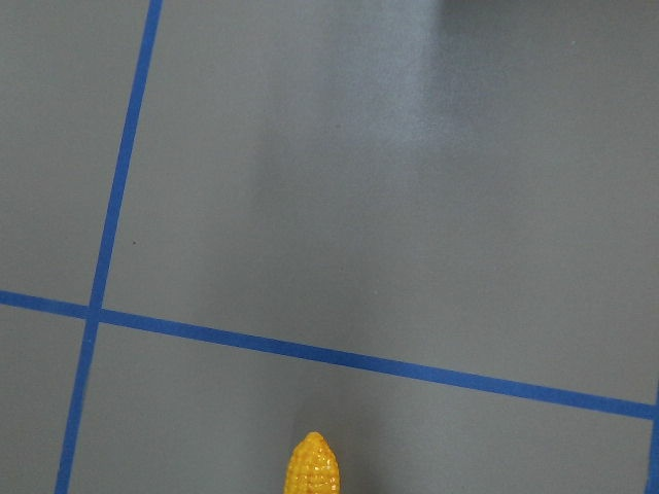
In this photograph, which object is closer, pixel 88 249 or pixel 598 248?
pixel 598 248

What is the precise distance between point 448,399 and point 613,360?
4.46 inches

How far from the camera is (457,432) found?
0.324 metres

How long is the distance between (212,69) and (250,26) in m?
0.043

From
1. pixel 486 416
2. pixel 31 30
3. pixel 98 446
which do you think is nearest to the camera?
pixel 486 416

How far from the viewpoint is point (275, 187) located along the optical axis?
1.132 feet

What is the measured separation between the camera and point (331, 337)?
13.21 inches

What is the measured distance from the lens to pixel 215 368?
1.118 ft

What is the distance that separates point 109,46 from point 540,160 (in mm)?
329

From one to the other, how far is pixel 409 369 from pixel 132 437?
205 millimetres

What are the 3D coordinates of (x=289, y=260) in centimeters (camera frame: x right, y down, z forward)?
(-2.9, 1.1, 34.1)

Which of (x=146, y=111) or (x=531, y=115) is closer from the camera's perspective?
(x=531, y=115)

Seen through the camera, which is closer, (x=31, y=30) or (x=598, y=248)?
(x=598, y=248)

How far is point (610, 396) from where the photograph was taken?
0.318m

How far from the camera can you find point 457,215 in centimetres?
33.3

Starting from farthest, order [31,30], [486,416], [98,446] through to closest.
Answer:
1. [31,30]
2. [98,446]
3. [486,416]

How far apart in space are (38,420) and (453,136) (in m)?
0.367

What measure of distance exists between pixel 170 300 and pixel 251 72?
0.178 meters

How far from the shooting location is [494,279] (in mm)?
329

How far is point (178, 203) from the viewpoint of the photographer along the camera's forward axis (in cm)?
35.0

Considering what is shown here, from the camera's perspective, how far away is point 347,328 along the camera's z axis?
33.5cm

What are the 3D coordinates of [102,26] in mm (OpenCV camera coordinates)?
(-174, -168, 363)

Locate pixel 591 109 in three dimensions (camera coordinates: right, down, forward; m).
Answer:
(0.182, -0.095, 0.330)
